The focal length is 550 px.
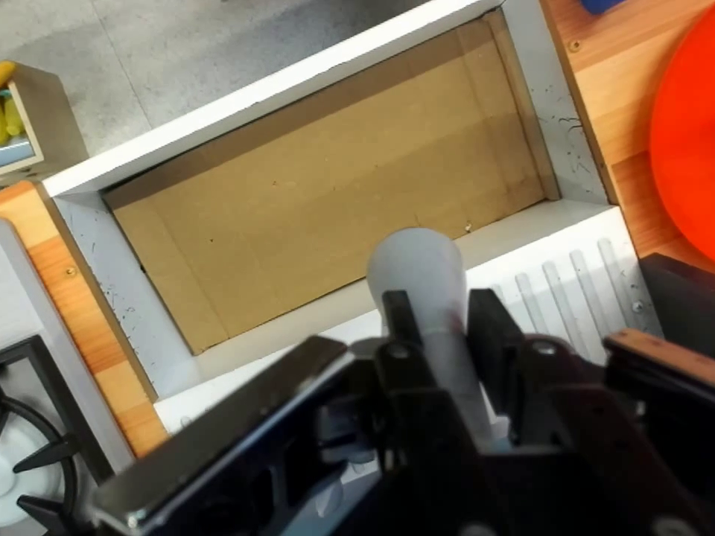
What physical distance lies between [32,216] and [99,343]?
0.305 ft

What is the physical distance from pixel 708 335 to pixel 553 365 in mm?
218

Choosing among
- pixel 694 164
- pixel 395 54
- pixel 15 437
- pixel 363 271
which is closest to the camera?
pixel 694 164

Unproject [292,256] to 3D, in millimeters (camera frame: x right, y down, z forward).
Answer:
(-53, -10, 447)

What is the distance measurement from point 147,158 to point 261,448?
32.8cm

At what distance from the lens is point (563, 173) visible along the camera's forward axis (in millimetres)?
403

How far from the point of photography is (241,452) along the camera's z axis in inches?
3.64

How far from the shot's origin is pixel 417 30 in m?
0.345

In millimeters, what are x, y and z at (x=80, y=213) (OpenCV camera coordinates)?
(-196, -39, 385)

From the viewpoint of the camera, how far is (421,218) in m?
0.442

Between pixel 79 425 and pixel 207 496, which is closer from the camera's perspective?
pixel 207 496

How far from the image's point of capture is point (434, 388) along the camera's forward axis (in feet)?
0.347

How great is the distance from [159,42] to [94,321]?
0.657 m

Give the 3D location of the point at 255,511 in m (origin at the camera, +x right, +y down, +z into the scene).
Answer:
(-0.017, 0.040, 0.089)

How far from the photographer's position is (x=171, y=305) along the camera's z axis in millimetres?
455

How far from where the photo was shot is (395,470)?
9.2 cm

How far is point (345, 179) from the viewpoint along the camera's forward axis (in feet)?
1.420

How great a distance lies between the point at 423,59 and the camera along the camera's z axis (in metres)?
0.410

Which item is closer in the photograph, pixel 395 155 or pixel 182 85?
pixel 395 155

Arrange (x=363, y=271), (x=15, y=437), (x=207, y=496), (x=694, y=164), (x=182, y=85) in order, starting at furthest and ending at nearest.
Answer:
1. (x=182, y=85)
2. (x=363, y=271)
3. (x=15, y=437)
4. (x=694, y=164)
5. (x=207, y=496)

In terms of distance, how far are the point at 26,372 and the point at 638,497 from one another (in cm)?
38.1

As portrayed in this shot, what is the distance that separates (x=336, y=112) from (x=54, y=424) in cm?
29.7
